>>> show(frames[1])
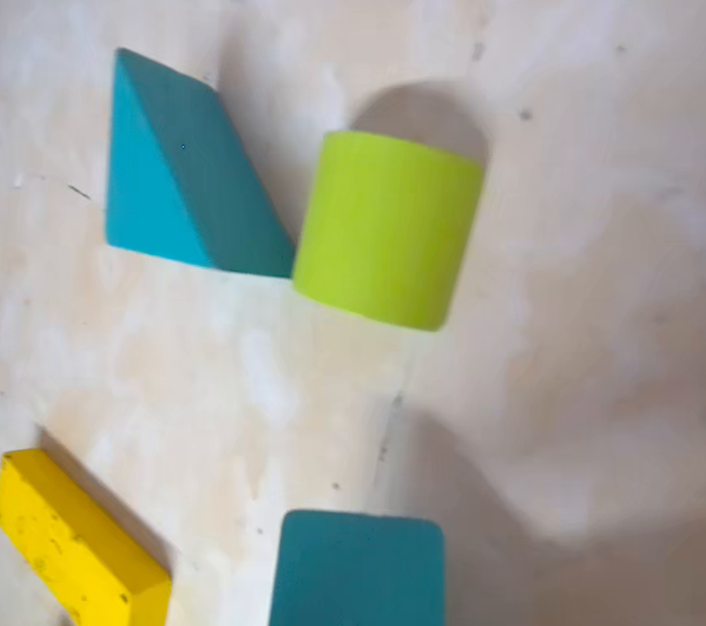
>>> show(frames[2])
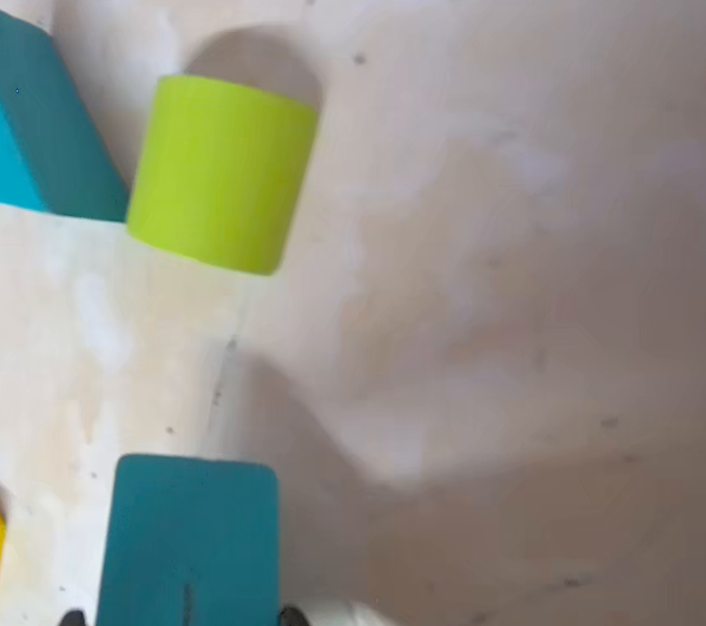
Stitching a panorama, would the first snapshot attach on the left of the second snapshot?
yes

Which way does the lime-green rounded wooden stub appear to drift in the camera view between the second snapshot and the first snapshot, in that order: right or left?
right

